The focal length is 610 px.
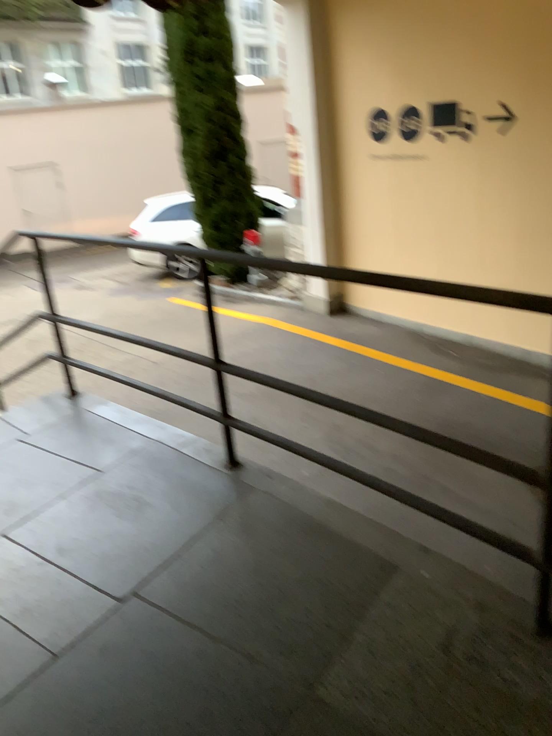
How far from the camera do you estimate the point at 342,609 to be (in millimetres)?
1807

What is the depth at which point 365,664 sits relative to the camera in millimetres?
1616

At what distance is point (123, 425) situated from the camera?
3062 mm

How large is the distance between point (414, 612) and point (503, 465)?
1.85 ft

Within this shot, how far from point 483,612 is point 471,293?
93 centimetres

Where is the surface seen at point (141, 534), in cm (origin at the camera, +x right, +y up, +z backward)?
(-49, -64, -223)

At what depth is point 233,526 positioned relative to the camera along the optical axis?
2230 millimetres

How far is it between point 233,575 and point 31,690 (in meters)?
0.65

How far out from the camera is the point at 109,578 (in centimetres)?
203

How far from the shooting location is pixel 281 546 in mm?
2104

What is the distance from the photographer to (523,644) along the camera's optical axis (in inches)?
63.9

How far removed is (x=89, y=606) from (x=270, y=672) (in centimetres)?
65

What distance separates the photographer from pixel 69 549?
2.19 m

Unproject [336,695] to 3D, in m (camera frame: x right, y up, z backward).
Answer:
(0.16, -0.85, -1.54)

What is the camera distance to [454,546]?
10.3ft

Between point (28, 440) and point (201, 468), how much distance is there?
984 millimetres

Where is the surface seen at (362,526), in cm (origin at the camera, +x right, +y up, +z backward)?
(32, -60, -220)
